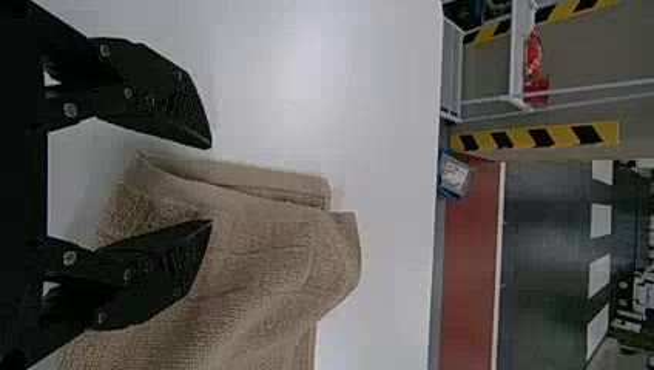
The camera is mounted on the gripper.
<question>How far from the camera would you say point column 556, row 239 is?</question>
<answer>Around 378.5 cm.</answer>
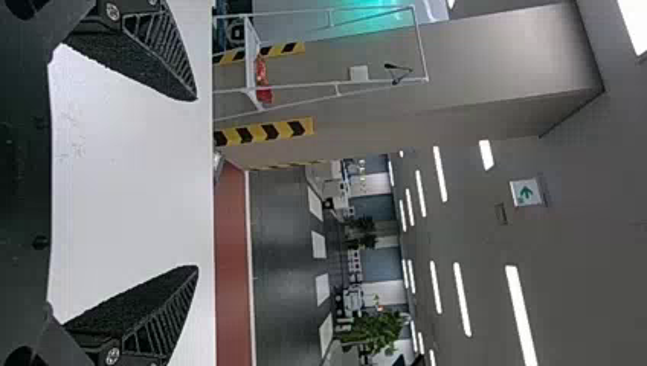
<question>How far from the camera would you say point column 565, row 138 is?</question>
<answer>Around 253.9 cm.</answer>
